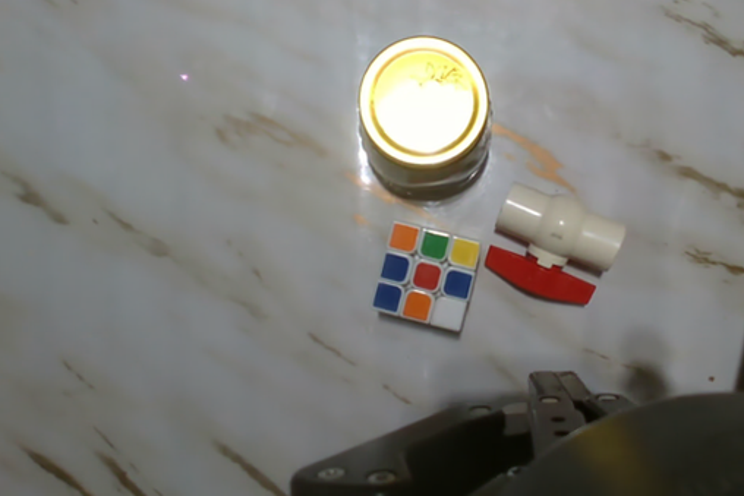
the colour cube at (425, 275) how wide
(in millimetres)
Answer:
~54 millimetres.
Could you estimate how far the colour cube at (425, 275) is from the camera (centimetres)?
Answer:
~38.6 centimetres.
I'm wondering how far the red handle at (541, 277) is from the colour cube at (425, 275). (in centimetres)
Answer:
~8.4 centimetres.
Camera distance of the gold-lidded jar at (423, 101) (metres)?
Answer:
~0.358 metres.
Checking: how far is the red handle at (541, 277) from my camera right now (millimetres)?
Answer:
~426 millimetres.
